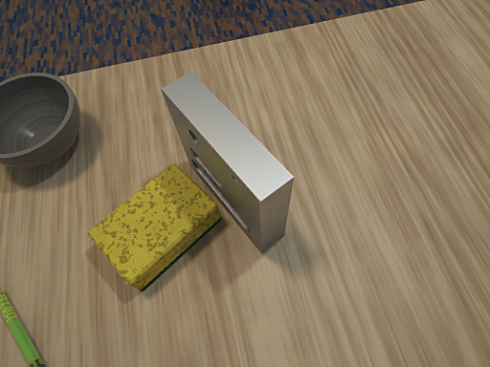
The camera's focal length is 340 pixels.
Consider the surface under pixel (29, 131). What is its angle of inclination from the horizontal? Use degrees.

38°

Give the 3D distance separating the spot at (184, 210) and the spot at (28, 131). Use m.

0.219 metres

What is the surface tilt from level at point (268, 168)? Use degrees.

0°

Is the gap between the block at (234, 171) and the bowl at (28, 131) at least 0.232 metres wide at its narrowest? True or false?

false

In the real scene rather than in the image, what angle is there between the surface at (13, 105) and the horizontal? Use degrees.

66°

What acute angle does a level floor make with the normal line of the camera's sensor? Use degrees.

63°

